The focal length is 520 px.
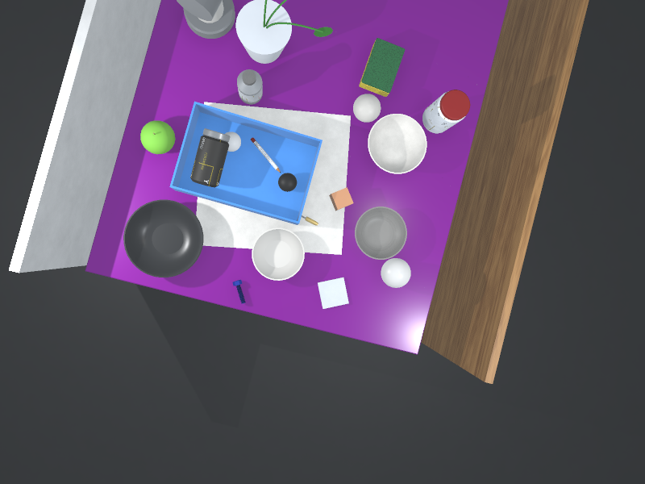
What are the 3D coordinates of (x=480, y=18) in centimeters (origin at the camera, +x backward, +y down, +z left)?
(-131.5, -56.7, -40.2)

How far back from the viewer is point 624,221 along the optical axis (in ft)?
6.620

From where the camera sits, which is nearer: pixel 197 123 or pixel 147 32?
pixel 197 123

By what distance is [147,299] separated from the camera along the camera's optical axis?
5.978 ft

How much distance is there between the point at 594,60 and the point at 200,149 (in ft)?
5.427

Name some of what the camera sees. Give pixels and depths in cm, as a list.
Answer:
- bowl (397,143): 128.6 cm
- ball (287,181): 121.1 cm
- cube (341,198): 123.1 cm

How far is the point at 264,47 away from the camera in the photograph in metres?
1.146

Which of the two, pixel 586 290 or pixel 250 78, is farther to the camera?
pixel 586 290

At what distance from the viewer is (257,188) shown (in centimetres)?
124.8

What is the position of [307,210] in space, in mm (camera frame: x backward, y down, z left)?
(-1264, -78, 36)

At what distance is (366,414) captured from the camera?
190.3 cm

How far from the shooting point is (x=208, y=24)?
120.8cm

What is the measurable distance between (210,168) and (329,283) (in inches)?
15.39

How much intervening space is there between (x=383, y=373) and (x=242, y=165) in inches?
40.56

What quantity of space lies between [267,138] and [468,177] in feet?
2.421

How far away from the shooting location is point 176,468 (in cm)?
182.9

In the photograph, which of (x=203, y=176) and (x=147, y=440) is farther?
(x=147, y=440)

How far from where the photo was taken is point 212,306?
1.846 metres
